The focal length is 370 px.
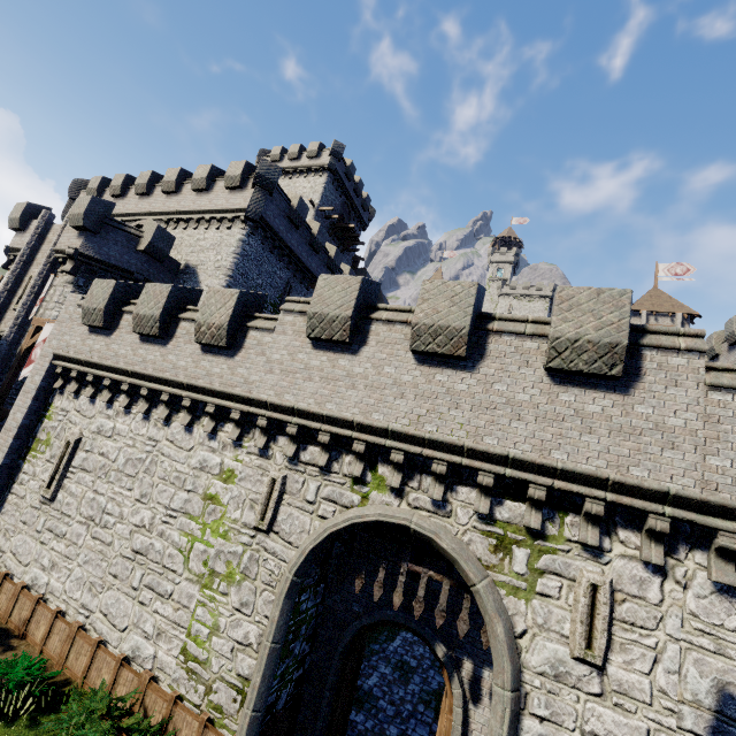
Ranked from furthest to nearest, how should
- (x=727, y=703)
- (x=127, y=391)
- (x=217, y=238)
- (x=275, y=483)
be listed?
(x=217, y=238) > (x=127, y=391) > (x=275, y=483) > (x=727, y=703)

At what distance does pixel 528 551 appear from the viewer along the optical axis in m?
7.43

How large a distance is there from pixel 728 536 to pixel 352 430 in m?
7.24

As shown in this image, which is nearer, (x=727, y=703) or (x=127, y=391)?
(x=727, y=703)

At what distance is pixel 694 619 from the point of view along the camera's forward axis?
6.33 metres

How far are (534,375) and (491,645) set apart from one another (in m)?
5.39

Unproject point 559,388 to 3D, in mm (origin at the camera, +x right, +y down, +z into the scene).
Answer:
(4016, 422, 7719)

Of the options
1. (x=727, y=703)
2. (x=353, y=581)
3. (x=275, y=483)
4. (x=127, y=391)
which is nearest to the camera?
(x=727, y=703)

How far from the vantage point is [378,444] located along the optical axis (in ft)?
28.8

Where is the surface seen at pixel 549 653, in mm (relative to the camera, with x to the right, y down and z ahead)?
(3357, 5296, 6820)

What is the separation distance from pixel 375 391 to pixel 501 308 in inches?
2983

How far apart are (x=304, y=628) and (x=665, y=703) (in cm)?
781

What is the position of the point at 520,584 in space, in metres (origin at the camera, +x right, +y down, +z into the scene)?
(3.02, 4.30, 7.30)

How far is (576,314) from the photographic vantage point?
24.8 feet

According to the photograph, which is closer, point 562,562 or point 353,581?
point 562,562

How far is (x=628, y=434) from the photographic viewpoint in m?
7.04

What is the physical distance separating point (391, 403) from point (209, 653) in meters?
7.60

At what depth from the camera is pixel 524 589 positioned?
725 cm

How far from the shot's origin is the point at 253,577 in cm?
925

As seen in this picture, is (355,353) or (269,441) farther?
(269,441)

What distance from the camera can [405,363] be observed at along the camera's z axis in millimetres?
9102

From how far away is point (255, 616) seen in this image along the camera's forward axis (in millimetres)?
8922

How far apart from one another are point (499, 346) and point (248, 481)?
748cm
